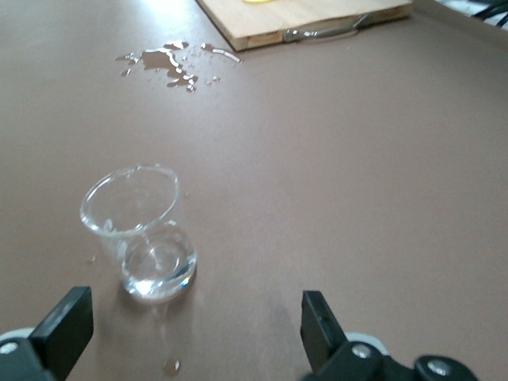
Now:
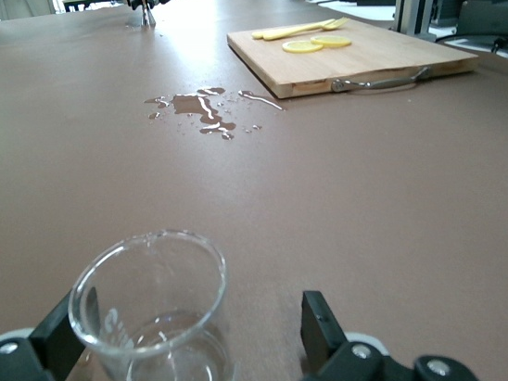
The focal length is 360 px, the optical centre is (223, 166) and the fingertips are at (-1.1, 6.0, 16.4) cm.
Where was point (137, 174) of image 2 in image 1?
[115, 127]
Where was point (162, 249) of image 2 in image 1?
[139, 179]
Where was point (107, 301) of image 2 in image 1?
[103, 218]
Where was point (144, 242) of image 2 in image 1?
[125, 174]
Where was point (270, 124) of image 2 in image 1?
[227, 76]
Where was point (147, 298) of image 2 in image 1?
[133, 217]
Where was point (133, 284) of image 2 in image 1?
[121, 207]
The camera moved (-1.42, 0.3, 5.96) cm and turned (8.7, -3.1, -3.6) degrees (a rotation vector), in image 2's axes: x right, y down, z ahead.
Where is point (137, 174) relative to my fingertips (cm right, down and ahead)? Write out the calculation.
Match in image 1: (115, 127)
Lens distortion: small
Without the rotation = (115, 127) rotated by (-8.7, 3.1, 3.6) degrees = (137, 176)
Parallax in y = 176 - 174 = 2 px, too small to triangulate
Depth by eye ≈ 28.7 cm
Right of the camera = (x - centre x) * depth / focal length = (137 - 223) * 28.7 / 360 = -6.9 cm
Down from the camera = (y - centre y) * depth / focal length = (174 - 166) * 28.7 / 360 = 0.6 cm
From the fingertips = (right, down, depth) - fingertips = (-6.9, 0.6, 28.7) - (-1.1, 6.0, 16.4) = (-5.8, -5.4, 12.3) cm
Would the fingertips close on that exact spot? no
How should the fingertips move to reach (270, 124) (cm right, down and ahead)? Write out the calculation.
Match in image 1: (227, 76)
Lens distortion: small
Without the rotation = (227, 76) rotated by (-8.7, 3.1, 3.6) degrees = (250, 133)
Parallax in x = 250 - 270 = -20 px
Pixels from centre = 250 - 223 = 27 px
Depth = (focal length * move right - pixels from centre * move ahead) / parallax = (360 * (-1.42) - 27 * 5.96) / (-20) = (-511.2 - 160.92) / (-20) = -672.12 / (-20) = 33.6 cm
Right of the camera = (x - centre x) * depth / focal length = (270 - 223) * 33.6 / 360 = 4.4 cm
Down from the camera = (y - centre y) * depth / focal length = (124 - 166) * 33.6 / 360 = -3.9 cm
From the fingertips = (right, down, depth) - fingertips = (4.4, -3.9, 33.6) - (-1.1, 6.0, 16.4) = (5.5, -9.9, 17.2) cm
Would the fingertips close on that exact spot? no
